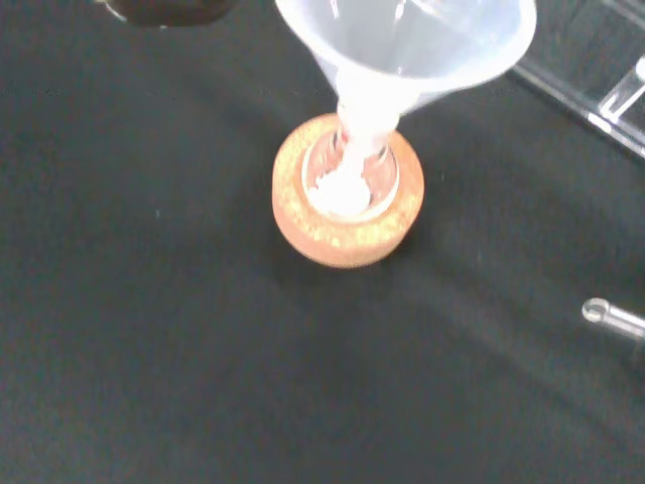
1. distance from camera to the spot at x=568, y=334? Report lengths in cm.
33.0 cm
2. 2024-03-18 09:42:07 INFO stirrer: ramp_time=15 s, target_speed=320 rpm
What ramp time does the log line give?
15 s
3. If I'm looking through this camera, how far away is the spot at x=348, y=182? Report lengths in cm.
30.5 cm
4. What's the camera depth reading for the spot at x=434, y=225? Report lengths in cm.
34.4 cm
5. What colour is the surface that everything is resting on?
Black
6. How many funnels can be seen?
There is one funnel.
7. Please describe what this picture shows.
A translucent plastic funnel stands in a small glass vessel held by a round cork ring on a dark surface, with some clear items at the right edge.
